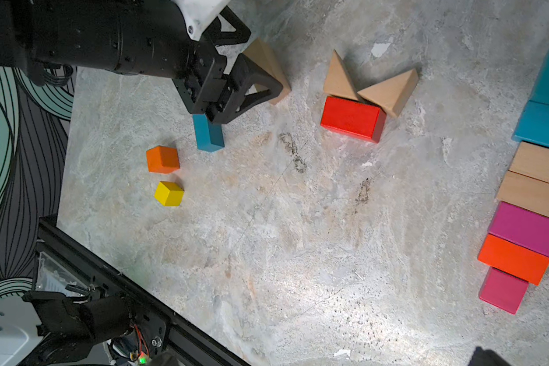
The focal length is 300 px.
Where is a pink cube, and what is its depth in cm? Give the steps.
Position in the image: (503, 289)
Opposite edges: (496, 306), (509, 274)
Apparent size = sqrt((509 - 496)^2 + (306 - 274)^2) = 35 px
True size: about 2.9 cm
Distance from the camera = focal length * true size / apparent size = 300 * 2.9 / 35 = 24.9 cm
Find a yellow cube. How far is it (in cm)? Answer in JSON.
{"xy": [170, 192], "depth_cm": 41.2}
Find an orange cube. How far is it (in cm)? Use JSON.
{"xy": [506, 256], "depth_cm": 26.1}
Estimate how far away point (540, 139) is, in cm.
24.9
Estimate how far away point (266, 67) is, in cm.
32.6
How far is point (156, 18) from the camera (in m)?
0.237
